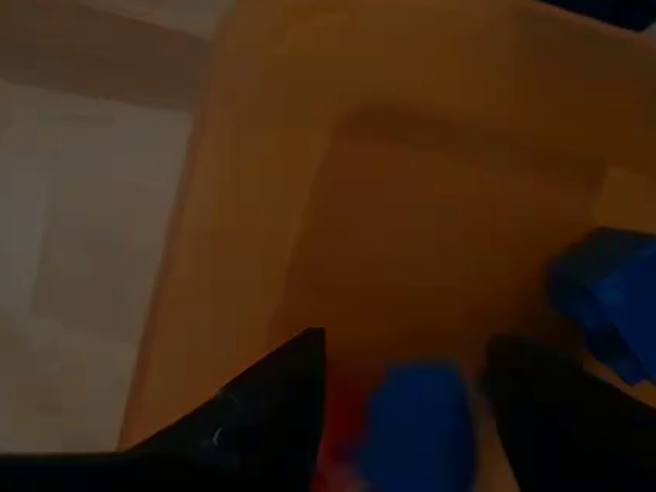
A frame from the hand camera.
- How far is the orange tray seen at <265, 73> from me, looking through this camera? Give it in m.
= 0.145
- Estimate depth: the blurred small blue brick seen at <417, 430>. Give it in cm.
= 10.3
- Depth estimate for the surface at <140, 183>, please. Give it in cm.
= 15.3
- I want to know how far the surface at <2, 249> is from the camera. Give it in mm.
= 161
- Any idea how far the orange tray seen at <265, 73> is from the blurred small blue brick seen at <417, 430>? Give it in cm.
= 10.3
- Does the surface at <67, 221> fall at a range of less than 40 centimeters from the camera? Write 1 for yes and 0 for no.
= 1
